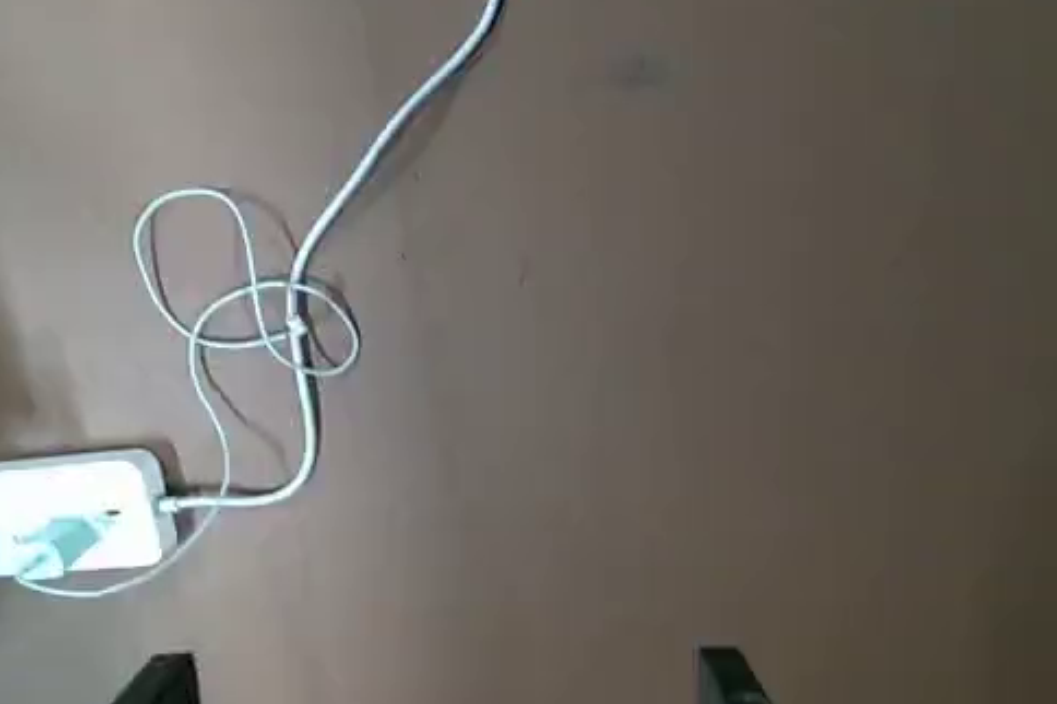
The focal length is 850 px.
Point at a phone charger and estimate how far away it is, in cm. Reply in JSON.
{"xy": [60, 514], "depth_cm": 65.2}
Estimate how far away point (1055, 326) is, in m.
0.56
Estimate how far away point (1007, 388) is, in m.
0.58
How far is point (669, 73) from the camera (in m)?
0.55
